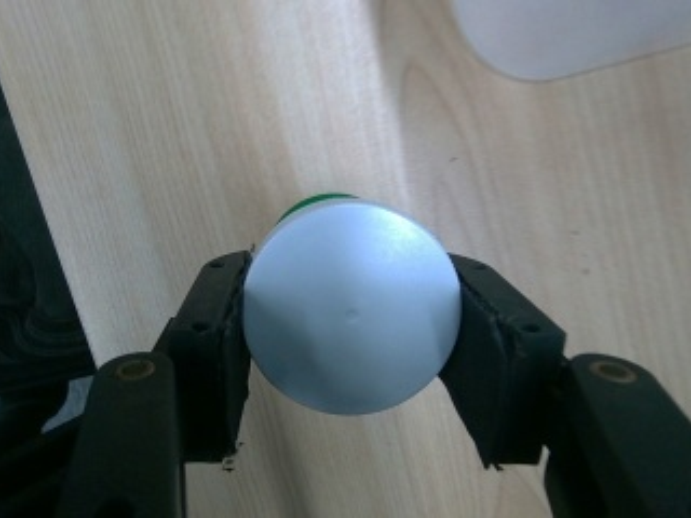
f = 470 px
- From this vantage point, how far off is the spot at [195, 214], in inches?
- I'd estimate 6.3in.
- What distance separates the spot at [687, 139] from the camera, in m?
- I'd say 0.171m.
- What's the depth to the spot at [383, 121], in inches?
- Approximately 6.3in.
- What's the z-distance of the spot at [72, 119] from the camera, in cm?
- Looks like 15.2cm.
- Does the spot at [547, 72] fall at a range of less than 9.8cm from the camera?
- No
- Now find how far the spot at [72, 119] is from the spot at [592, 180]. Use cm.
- My estimate is 18.0cm.
